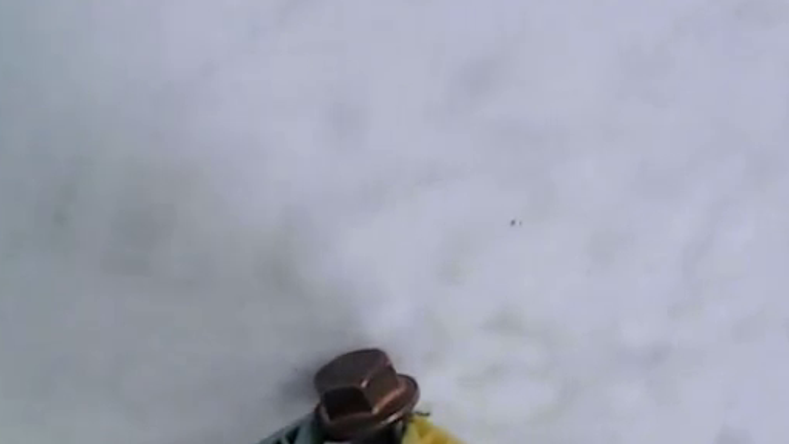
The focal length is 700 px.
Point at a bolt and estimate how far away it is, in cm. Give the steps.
Position in the image: (365, 392)
Edges: (316, 412), (403, 375)
Apparent size = sqrt((403 - 316)**2 + (412 - 375)**2) = 95 px
Actual size ~ 1.6 cm
Depth = focal length * actual size / apparent size = 700 * 1.6 / 95 = 11.8 cm
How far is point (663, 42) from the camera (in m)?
0.112
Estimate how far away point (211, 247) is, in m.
0.114
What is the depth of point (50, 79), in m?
0.104
